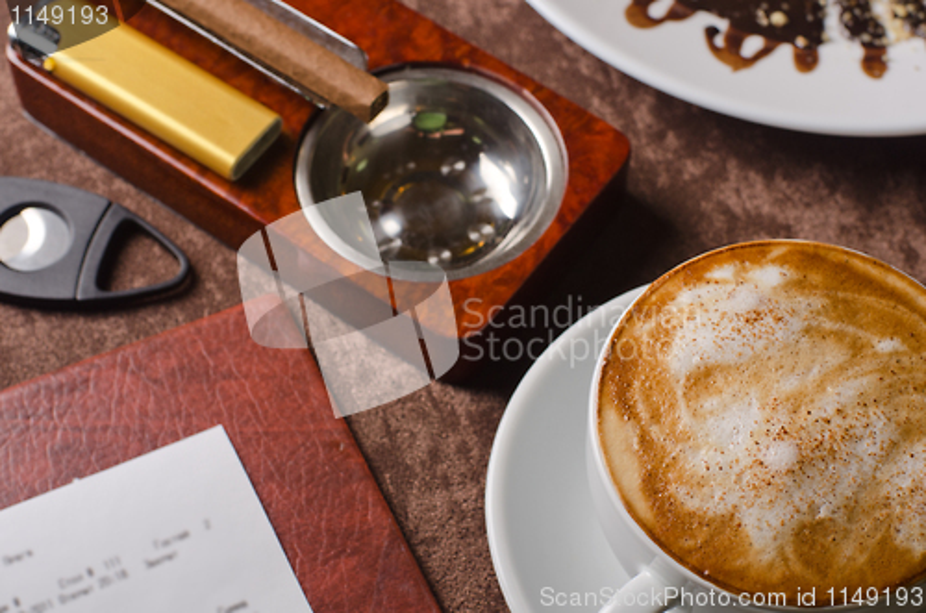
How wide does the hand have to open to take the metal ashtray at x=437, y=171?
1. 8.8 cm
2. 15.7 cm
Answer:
1. 8.8 cm
